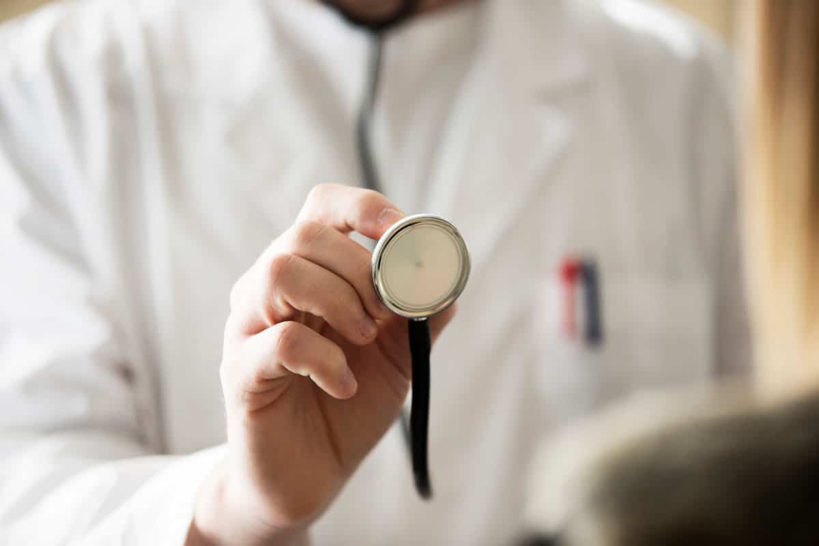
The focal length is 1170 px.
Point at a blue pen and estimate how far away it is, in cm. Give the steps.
Location: (592, 304)
Endpoints: (590, 259), (594, 346)
Size in pixels = √((594 − 590)² + (346 − 259)²) = 87 px
Actual size ≈ 5.6 cm
Distance = focal length × actual size / size in pixels = 1170 × 5.6 / 87 = 75.3 cm
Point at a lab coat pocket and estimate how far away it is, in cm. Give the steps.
Location: (626, 345)
Endpoints: (534, 368), (711, 316)
Size in pixels = √((711 − 534)² + (368 − 316)²) = 184 px
Actual size ≈ 12.2 cm
Distance = focal length × actual size / size in pixels = 1170 × 12.2 / 184 = 77.6 cm
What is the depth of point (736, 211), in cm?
80.6
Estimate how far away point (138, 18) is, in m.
0.66
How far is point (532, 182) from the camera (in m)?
0.73
